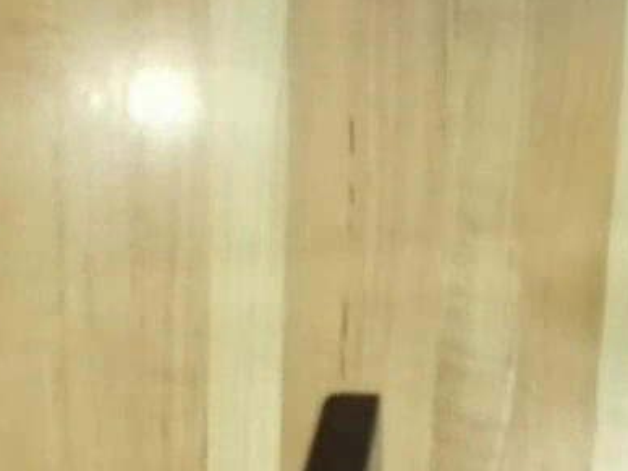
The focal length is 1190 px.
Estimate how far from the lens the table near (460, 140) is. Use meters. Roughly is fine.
about 0.37m

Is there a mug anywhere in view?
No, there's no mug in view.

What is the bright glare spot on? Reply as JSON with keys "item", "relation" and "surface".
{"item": "bright glare spot", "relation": "on", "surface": "light wood surface"}

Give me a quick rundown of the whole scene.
The view is filled by a pale wood surface with grain and plank strips running roughly top to bottom, plus a few thin dark marks near the middle. A light reflects as a bright spot at the upper left. A dark, blunt-ended piece, likely part of the gripper, pokes in from the bottom edge.

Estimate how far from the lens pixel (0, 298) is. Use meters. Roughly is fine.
about 0.44m

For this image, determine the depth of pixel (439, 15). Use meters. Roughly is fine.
about 0.37m

